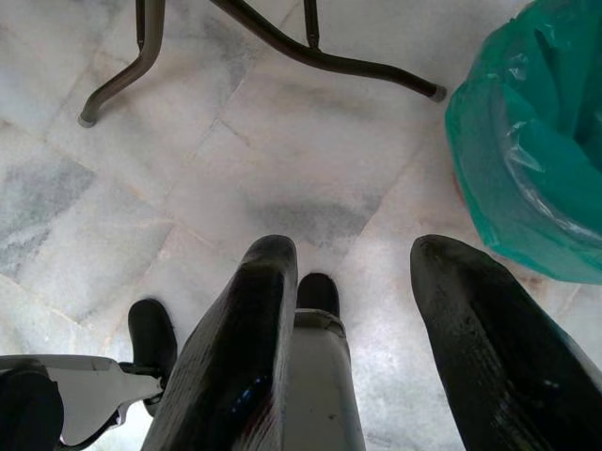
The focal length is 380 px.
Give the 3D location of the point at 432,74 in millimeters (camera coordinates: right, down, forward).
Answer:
(223, -248, 643)

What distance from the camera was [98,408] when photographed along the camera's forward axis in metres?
0.41

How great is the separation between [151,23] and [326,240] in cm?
39.8

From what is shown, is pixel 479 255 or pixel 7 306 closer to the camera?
pixel 479 255

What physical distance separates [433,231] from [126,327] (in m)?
0.55

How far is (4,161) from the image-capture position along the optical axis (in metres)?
0.72

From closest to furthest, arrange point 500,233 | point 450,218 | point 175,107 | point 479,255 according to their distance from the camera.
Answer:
point 479,255, point 500,233, point 450,218, point 175,107

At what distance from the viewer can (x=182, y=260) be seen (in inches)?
25.99

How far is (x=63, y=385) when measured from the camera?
366 millimetres

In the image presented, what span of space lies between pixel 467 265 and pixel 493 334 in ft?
0.06

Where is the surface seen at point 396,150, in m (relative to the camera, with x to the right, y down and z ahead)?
(0.162, -0.118, 0.642)

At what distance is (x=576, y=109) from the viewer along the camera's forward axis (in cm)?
42.3

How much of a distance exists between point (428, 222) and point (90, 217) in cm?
59.7

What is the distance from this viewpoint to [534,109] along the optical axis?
1.223 feet

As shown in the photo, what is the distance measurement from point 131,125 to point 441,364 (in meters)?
0.73

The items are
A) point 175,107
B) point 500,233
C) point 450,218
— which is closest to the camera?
point 500,233

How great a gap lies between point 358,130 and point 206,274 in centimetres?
36.2

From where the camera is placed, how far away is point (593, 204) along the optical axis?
1.147 ft

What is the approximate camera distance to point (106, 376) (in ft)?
1.43

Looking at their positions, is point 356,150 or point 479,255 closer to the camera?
point 479,255

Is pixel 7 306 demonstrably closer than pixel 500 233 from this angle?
No

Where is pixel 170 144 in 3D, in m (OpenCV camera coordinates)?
(-0.236, -0.138, 0.686)

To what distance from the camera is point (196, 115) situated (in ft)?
2.25
